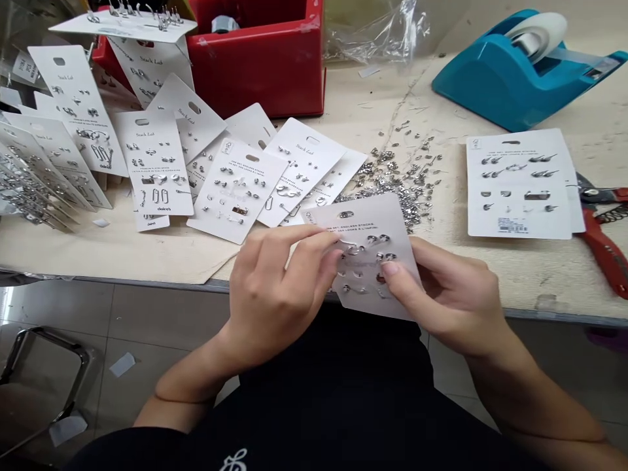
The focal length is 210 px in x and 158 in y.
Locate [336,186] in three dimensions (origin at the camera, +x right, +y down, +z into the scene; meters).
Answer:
(0.023, -0.070, 0.229)

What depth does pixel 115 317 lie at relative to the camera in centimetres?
103.7

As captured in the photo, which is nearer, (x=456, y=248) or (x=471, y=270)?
(x=471, y=270)

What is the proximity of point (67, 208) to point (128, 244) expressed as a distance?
0.369 ft

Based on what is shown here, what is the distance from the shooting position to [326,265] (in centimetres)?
15.3

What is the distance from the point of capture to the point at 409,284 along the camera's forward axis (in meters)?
0.14

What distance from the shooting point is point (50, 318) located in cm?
105.9

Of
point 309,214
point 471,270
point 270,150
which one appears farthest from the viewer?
point 270,150

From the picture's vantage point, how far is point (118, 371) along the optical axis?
40.36 inches

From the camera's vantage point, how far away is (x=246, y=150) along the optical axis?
0.658ft

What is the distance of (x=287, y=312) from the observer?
120mm

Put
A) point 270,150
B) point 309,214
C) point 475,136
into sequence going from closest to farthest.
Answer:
point 309,214 < point 270,150 < point 475,136

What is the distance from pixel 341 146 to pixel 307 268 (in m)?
0.17

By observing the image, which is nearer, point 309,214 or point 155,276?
point 309,214

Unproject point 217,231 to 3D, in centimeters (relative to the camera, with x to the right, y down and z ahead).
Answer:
(-11.4, -0.6, 22.9)

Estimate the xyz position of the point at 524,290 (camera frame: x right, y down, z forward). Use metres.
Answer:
(0.201, 0.071, 0.233)

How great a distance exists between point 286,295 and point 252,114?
0.781 feet

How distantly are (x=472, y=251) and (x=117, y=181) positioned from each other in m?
0.44

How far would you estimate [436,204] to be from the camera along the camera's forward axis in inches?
9.38

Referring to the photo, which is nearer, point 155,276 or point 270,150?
point 270,150

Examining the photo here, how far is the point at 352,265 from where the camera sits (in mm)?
176

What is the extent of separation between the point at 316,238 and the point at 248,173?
0.14m

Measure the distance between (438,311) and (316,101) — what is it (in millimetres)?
301
